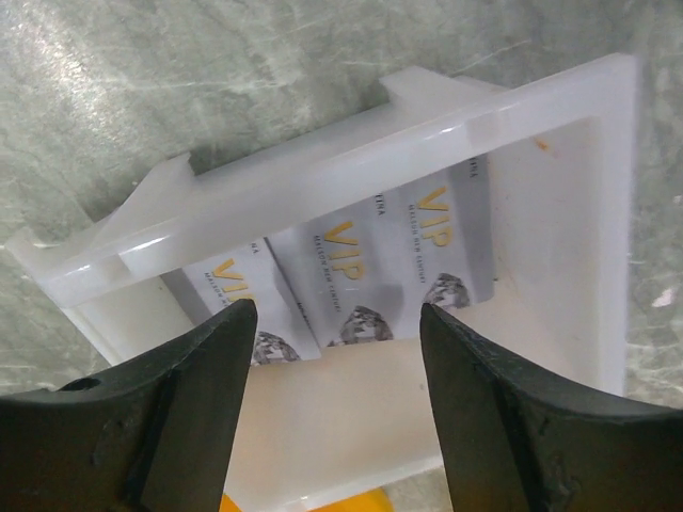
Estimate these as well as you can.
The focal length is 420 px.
Operator: What distance separates the spot at pixel [527, 67] from the camera?
Robot: approx. 6.4 inches
Operator: In terms of distance to the camera, which is greater: the spot at pixel [89, 181] or the spot at pixel [635, 339]?
Robot: the spot at pixel [635, 339]
Operator: please estimate depth for the spot at pixel [624, 25]
Robot: approx. 6.2 inches
Operator: Compare the spot at pixel [529, 432] with the spot at pixel [384, 256]: which one is closer to the camera?
Robot: the spot at pixel [529, 432]
